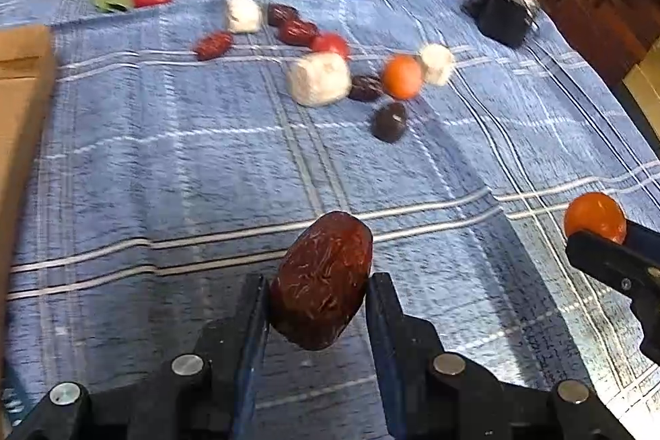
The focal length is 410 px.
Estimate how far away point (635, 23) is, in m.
2.091
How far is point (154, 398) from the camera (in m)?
0.065
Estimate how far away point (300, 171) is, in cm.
24.1
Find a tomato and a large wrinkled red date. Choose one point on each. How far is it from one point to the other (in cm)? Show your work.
Tomato: at (595, 210), depth ≈ 16.2 cm
Large wrinkled red date: at (318, 289), depth ≈ 11.1 cm
Gap in the image plane ≈ 13.0 cm
Depth gap = 16.2 - 11.1 = 5.1 cm
Total distance = √(gap in the image plane² + depth gap²) = √(13.0² + 5.1²) = 14.0 cm
